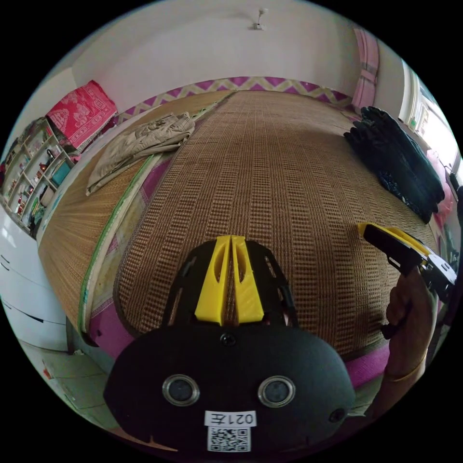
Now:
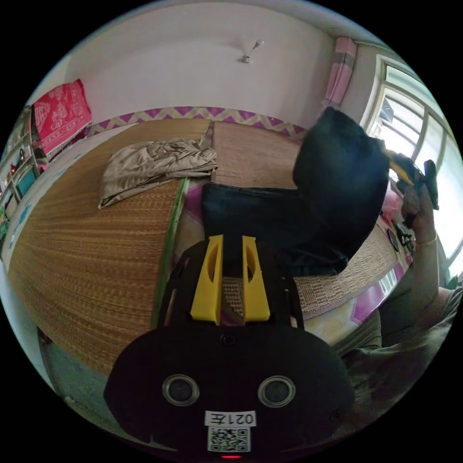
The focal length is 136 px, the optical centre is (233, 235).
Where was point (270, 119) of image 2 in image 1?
[304, 84]
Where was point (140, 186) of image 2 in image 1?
[115, 172]
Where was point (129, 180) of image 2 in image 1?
[103, 169]
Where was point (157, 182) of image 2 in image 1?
[128, 165]
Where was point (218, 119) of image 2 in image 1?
[244, 88]
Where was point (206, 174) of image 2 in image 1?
[176, 145]
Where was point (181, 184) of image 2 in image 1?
[145, 162]
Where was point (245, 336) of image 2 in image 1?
on the gripper
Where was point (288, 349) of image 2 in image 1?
on the gripper
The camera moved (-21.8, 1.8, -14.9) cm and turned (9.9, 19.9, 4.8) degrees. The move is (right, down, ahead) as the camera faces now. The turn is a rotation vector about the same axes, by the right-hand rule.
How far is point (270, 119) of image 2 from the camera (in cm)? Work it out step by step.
Same point in image 1: (304, 84)
Lens distortion: too large to triangulate
Estimated depth ≈ 147.1 cm
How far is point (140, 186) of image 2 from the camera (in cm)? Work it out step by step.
Same point in image 1: (115, 172)
Lens distortion: too large to triangulate
Estimated depth ≈ 33.7 cm
